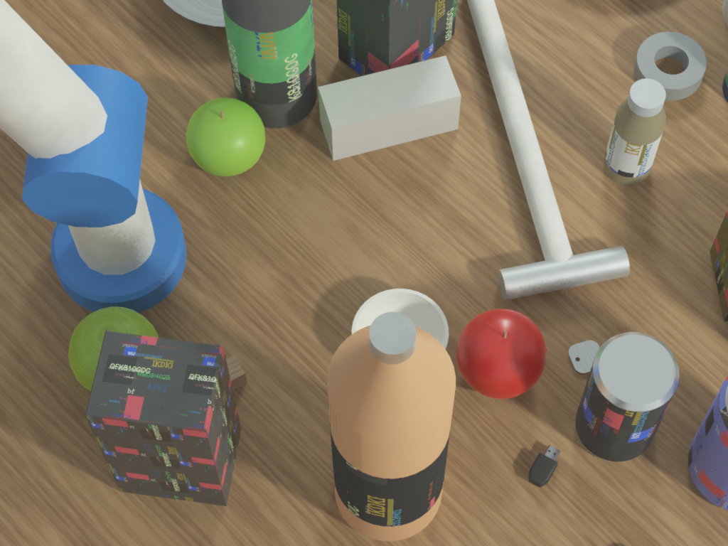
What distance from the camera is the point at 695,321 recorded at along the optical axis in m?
1.321

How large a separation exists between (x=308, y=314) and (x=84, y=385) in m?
0.202

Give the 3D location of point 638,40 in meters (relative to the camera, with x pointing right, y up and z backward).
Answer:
(0.260, 0.220, -1.452)

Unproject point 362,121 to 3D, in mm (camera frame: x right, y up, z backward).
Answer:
(-1, 133, -1351)

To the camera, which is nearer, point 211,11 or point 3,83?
point 3,83

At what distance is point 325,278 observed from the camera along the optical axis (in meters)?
1.342

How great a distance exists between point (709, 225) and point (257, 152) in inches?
16.00

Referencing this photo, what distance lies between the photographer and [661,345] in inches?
46.40

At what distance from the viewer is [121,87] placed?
3.830 ft

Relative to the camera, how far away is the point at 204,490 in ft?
3.998

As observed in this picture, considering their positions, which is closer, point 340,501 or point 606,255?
point 340,501

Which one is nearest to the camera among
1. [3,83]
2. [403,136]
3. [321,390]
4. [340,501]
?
[3,83]

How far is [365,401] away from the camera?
1.014 meters

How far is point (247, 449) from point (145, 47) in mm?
417

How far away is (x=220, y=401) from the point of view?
3.762 feet

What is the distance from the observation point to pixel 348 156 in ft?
4.583

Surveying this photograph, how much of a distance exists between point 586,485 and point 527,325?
0.140 meters

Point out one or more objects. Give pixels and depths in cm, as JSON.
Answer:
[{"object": "plug", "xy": [544, 466], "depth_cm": 125.0}, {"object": "block", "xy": [389, 107], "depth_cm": 135.4}]
